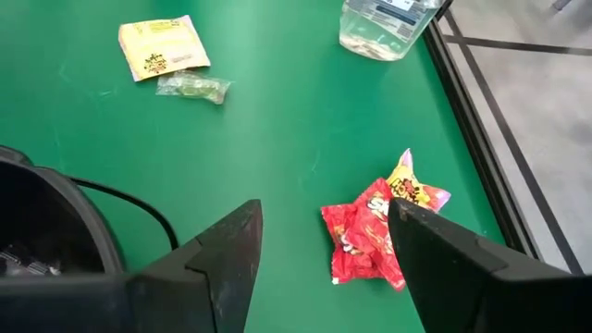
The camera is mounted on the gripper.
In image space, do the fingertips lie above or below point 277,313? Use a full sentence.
The fingertips appear above point 277,313 in the picture.
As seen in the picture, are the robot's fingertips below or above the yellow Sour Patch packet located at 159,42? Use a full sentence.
In the picture, the robot's fingertips are below the yellow Sour Patch packet located at 159,42.
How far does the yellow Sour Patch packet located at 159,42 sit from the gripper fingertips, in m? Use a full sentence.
The gap from the gripper tips to the yellow Sour Patch packet located at 159,42 is around 0.309 m.
